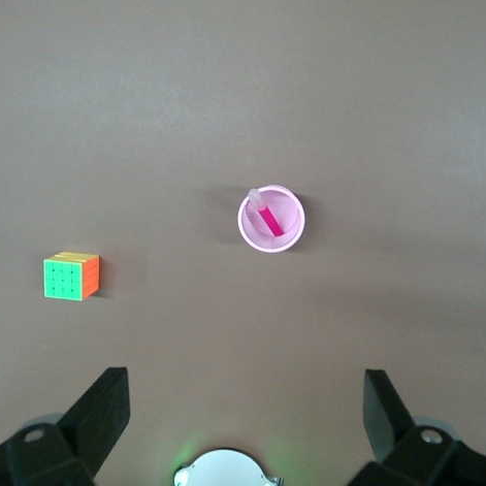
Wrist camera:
Is the pink marker less than 0.6 m from where the fingers end? Reply YES or NO.
=> YES
